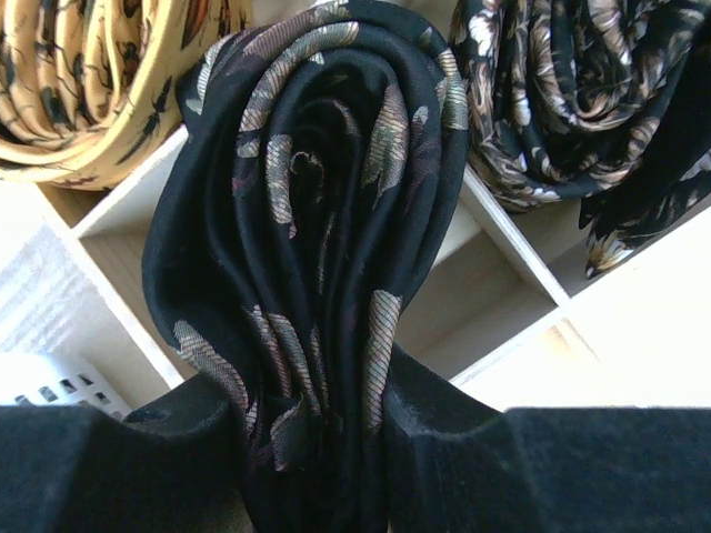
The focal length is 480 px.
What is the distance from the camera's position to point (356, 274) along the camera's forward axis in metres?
0.094

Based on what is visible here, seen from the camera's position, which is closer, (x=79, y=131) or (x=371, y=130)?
(x=371, y=130)

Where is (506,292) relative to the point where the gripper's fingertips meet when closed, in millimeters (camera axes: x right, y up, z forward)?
(66, 8, 30)

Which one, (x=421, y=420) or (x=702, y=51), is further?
(x=702, y=51)

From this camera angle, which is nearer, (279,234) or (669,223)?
(279,234)

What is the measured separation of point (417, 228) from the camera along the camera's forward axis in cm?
9.5

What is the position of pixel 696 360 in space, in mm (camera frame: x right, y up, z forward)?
(123, -34, 181)

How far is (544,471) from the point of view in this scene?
3.2cm

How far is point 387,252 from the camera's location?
0.095 metres

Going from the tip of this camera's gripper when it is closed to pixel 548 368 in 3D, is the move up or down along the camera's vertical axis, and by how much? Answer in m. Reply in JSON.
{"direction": "down", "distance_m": 0.021}

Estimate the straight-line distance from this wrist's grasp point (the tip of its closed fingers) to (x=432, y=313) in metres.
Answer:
0.054

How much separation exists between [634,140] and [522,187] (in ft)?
0.092

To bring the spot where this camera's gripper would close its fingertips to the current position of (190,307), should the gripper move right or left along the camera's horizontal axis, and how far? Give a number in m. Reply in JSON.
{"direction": "left", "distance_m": 0.021}

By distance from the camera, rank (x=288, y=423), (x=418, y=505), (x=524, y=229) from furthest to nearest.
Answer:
(x=524, y=229) > (x=288, y=423) > (x=418, y=505)

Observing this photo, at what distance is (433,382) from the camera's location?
0.299 feet

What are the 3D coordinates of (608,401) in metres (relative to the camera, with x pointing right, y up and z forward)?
(0.094, -0.051, 0.186)

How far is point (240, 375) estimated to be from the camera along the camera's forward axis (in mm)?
90

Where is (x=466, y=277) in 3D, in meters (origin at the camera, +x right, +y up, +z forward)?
(0.040, -0.004, 0.182)

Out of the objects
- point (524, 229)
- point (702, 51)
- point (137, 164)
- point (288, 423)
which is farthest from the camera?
point (524, 229)

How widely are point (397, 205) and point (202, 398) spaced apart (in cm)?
5.1

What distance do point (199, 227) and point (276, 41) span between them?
0.125ft

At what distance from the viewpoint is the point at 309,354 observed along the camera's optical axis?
0.304 feet

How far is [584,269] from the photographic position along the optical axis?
0.150 meters

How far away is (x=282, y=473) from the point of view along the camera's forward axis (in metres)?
0.092

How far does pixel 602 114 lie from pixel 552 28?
25mm
